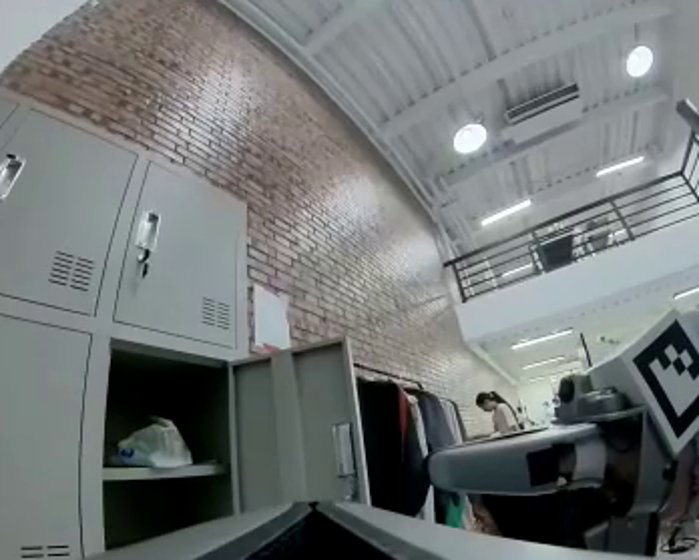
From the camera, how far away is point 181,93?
4.954 ft

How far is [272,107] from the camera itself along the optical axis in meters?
2.404

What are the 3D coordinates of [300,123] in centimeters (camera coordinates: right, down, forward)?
(-41.1, -144.8, 274.6)

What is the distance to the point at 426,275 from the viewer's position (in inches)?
164.23

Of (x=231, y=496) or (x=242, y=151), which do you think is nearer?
(x=231, y=496)

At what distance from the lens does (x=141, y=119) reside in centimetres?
118.6

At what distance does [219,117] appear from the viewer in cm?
171.4

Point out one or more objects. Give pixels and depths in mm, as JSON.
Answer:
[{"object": "bag", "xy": [149, 446], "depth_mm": 411}]

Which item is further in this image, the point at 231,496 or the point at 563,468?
the point at 231,496

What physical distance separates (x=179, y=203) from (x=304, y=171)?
1791 mm

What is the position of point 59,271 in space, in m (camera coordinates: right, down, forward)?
(-0.455, -0.043, 0.367)

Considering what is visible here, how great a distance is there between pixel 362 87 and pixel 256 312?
4233 mm

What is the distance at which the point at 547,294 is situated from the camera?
4.391m

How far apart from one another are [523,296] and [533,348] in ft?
3.392

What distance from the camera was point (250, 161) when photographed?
5.834 feet

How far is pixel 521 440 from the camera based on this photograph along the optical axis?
5.80 inches

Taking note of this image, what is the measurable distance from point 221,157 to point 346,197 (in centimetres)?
142.6

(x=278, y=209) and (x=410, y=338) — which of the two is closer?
(x=278, y=209)
